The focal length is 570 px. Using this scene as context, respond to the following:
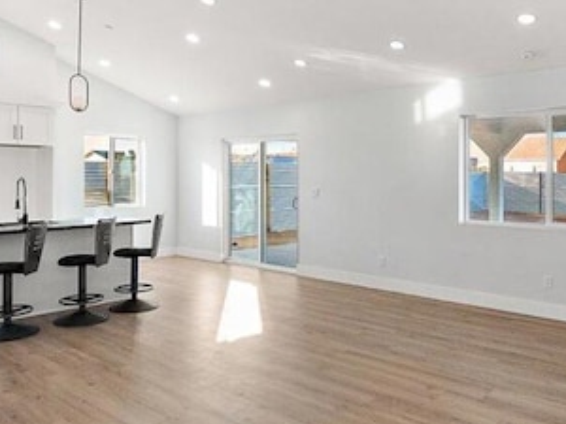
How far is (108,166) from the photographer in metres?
9.37

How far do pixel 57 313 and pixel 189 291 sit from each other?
156cm

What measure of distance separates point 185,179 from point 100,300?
13.2ft

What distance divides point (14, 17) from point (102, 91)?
1.89 meters

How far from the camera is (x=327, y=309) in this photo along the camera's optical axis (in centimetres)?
612

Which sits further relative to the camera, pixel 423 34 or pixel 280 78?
pixel 280 78

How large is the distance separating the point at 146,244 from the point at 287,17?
556cm

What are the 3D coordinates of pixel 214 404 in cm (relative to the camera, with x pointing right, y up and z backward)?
(-42, -118, -369)

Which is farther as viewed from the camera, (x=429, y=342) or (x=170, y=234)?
(x=170, y=234)

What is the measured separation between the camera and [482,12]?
458 cm

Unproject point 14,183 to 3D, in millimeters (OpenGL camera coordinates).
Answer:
(-3636, 411, -7996)

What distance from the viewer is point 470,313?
19.2 feet

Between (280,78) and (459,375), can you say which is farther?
(280,78)

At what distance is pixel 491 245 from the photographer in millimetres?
6044

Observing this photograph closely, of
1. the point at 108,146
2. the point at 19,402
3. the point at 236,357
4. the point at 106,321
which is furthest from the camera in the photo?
the point at 108,146

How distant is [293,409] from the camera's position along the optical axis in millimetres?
3595

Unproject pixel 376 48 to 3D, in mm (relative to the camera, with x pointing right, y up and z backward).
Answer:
(970, 1700, -5733)

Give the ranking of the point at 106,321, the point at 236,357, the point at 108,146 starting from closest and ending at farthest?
the point at 236,357
the point at 106,321
the point at 108,146

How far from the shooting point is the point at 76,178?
8878mm

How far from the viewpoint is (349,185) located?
744cm

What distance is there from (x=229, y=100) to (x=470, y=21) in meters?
4.60

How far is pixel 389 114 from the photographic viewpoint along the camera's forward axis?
6.92m

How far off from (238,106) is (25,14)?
3.17 meters
